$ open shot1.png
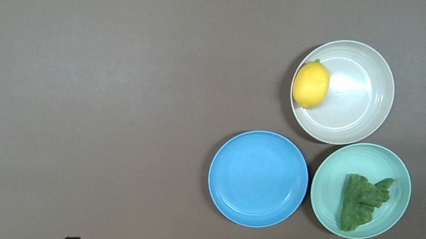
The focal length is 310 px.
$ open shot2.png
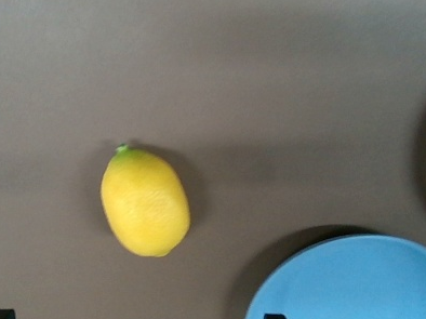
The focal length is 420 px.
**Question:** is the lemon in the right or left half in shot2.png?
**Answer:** left

